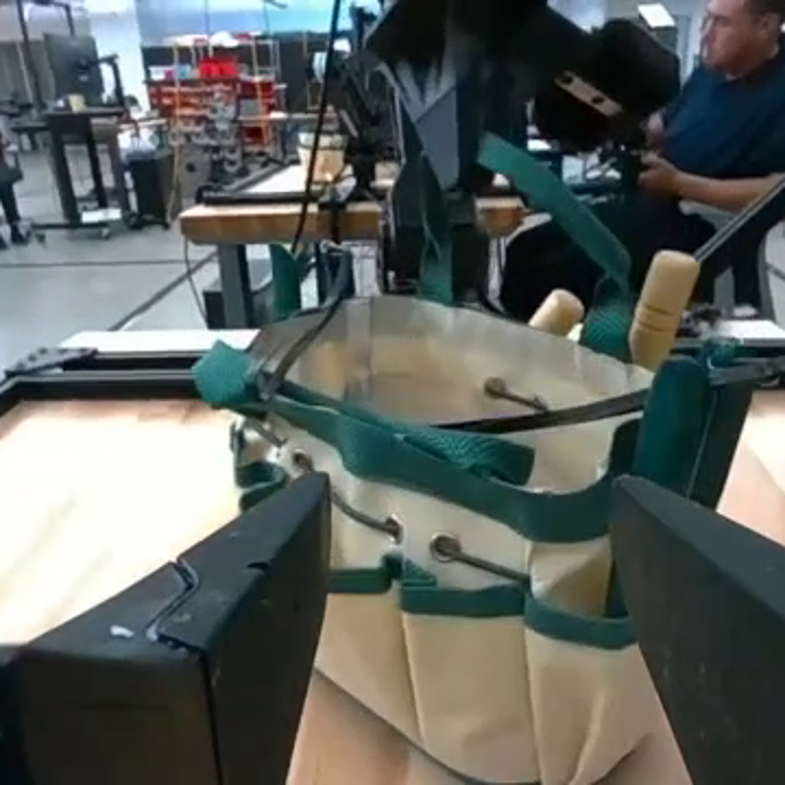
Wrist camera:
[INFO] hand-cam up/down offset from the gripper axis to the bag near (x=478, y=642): 9.8 centimetres down
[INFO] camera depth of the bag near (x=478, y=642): 23.0 centimetres
